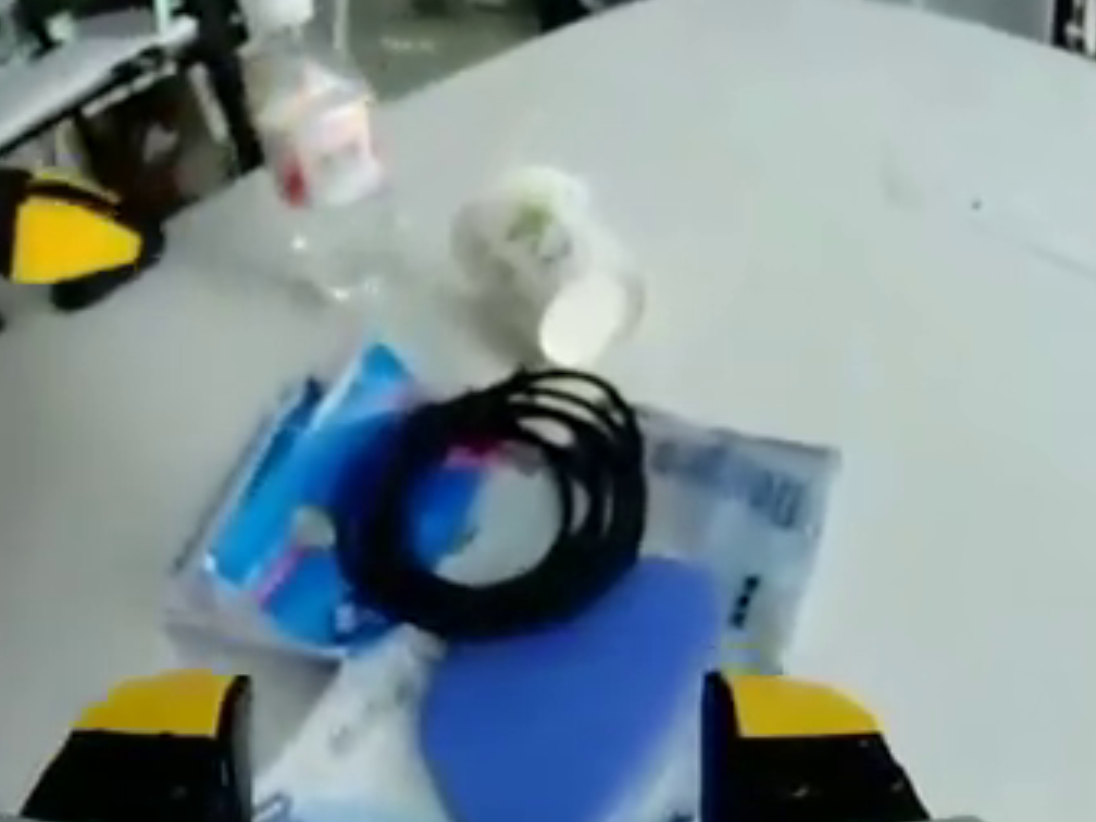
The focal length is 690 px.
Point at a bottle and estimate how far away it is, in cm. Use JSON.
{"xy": [314, 109], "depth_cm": 31.1}
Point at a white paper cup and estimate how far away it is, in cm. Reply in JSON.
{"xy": [539, 256], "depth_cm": 29.1}
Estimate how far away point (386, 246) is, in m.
0.398
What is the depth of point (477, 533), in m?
0.245
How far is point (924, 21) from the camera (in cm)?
65.9
